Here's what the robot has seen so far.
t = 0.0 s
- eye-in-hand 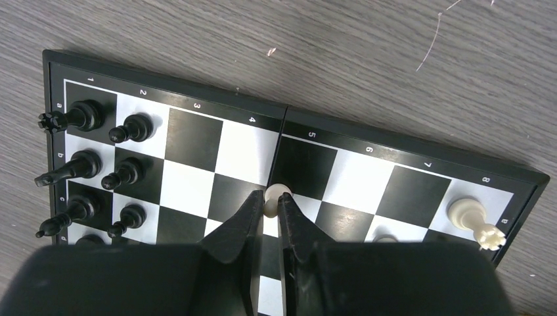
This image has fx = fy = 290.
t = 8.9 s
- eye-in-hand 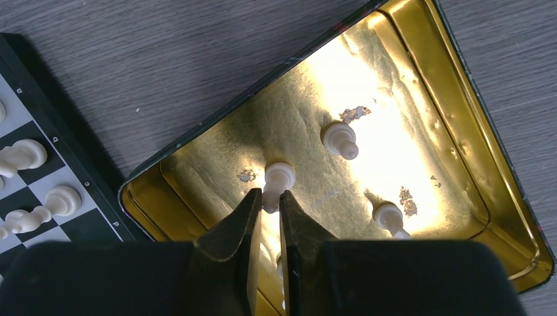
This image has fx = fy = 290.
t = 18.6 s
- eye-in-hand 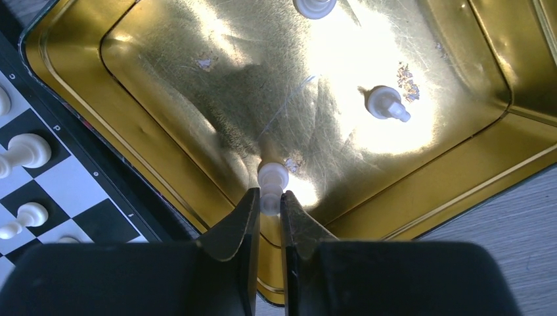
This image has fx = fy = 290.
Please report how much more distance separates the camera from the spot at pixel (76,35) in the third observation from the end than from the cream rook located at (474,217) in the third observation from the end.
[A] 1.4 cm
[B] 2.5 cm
B
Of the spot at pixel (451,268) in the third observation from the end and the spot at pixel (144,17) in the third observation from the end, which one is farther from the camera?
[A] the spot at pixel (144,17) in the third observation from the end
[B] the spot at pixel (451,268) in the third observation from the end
A
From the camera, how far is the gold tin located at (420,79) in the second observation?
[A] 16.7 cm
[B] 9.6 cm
A
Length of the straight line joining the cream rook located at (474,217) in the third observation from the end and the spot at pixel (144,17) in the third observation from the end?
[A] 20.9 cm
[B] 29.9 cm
A
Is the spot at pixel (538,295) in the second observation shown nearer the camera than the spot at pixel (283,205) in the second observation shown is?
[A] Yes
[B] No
B
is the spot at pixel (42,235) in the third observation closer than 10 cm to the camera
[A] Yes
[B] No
B
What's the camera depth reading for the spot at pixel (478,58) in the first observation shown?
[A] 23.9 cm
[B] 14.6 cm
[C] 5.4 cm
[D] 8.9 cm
B
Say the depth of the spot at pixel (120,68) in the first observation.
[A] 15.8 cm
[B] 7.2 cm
A
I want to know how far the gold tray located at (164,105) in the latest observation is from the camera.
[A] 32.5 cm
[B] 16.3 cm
B
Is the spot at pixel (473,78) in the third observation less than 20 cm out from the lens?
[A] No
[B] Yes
B
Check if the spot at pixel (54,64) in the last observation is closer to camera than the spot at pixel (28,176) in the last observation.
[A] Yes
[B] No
A
